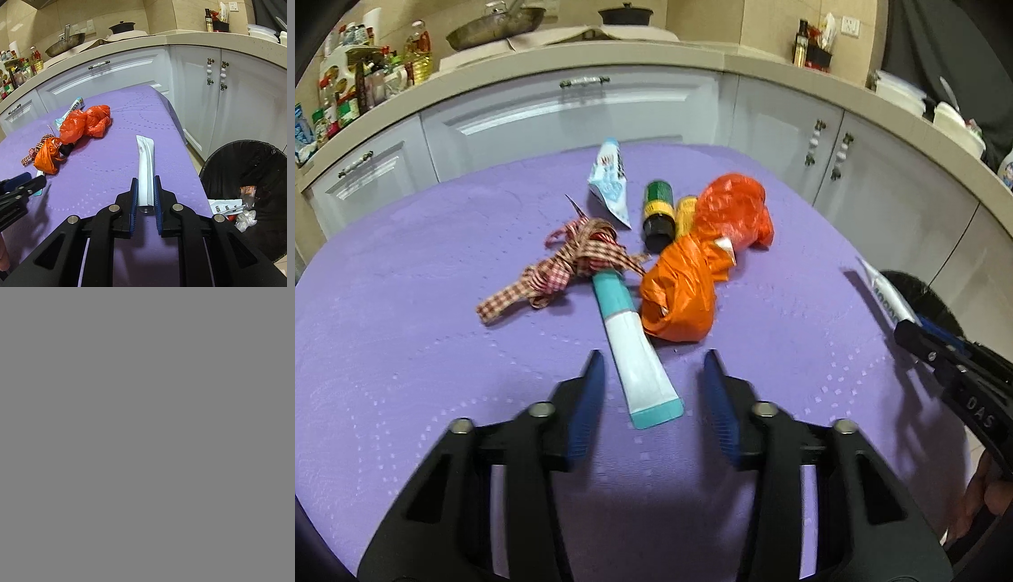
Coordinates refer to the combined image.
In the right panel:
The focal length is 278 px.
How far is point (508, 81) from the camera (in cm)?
40.8
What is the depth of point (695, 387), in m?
0.128
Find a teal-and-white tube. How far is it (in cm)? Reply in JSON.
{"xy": [638, 353], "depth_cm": 13.1}
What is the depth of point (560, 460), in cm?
6.2
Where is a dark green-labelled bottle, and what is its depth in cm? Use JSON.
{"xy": [658, 215], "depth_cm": 18.8}
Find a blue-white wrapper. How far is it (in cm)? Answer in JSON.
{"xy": [611, 178], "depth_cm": 21.9}
